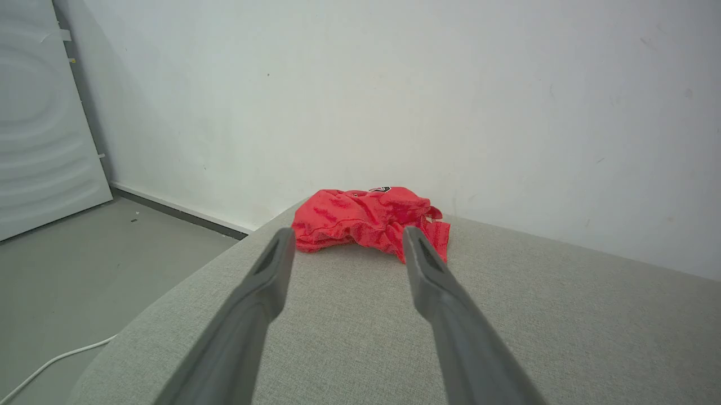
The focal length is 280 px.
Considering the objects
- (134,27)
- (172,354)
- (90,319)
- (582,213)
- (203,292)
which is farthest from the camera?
(134,27)

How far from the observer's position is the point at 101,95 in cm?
101.4

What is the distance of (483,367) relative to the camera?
0.054m

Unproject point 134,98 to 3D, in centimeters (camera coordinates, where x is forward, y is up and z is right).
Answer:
(94.2, 34.8, -77.9)

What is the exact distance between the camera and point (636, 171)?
0.477 metres

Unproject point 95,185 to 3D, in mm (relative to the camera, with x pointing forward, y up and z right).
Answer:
(1112, 48, -1088)

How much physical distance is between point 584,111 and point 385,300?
0.491 metres

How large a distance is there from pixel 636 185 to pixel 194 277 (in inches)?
29.10

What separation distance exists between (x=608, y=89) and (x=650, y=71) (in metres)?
0.061

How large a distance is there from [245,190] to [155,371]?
73.1 centimetres

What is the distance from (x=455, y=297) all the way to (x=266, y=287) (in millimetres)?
50

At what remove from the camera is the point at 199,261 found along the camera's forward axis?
0.887 m

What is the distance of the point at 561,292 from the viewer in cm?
31.5

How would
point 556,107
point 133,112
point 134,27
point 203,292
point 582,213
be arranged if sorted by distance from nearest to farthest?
point 203,292 → point 556,107 → point 582,213 → point 134,27 → point 133,112

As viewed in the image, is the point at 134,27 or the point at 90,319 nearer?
the point at 90,319

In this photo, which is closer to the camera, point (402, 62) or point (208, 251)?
point (402, 62)

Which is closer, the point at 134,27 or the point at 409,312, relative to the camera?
the point at 409,312

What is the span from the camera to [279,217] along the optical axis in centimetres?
48.9

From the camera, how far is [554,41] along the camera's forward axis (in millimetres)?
456

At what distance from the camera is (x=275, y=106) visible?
730 mm

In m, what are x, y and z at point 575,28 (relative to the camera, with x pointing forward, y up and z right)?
(0.437, 0.281, 0.360)

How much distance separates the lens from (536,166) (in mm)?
544

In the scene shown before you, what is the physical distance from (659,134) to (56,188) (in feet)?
5.693
